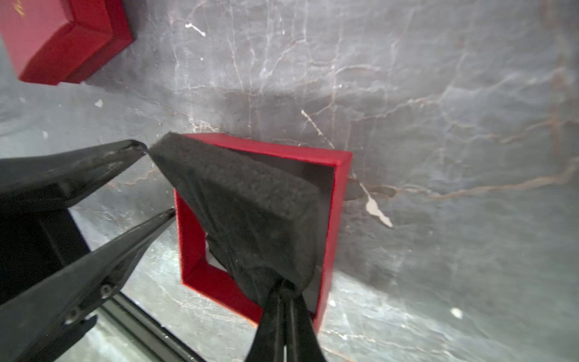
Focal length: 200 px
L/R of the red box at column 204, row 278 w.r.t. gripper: left
